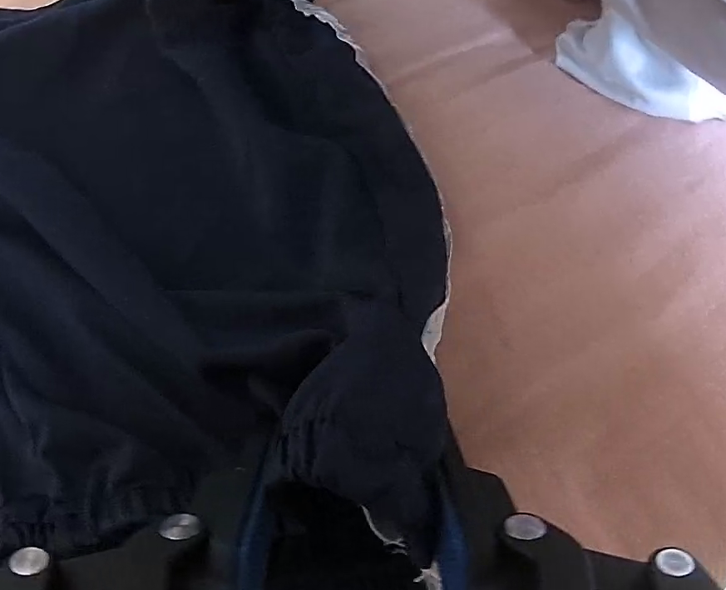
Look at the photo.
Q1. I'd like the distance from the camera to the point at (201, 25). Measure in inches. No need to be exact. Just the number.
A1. 7

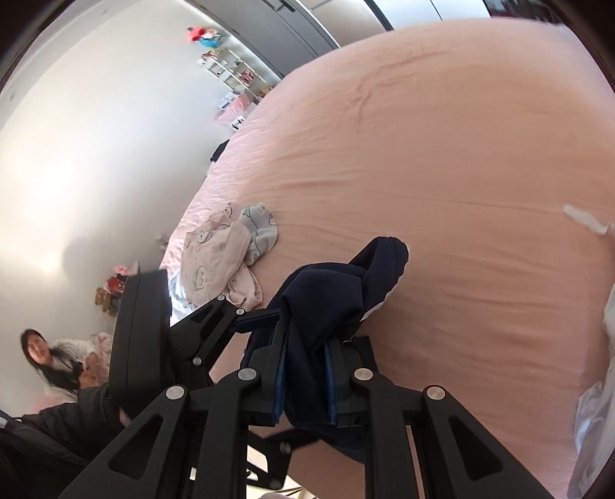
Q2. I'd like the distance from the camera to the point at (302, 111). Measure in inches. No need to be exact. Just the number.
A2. 24

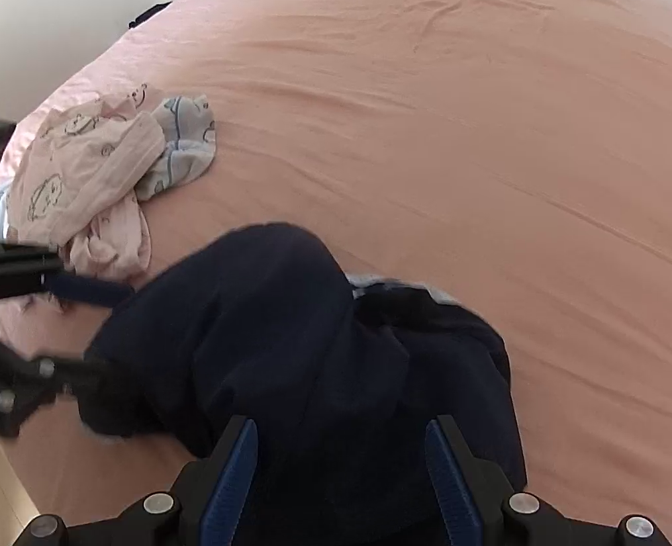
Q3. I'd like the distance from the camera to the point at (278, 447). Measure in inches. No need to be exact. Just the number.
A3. 6

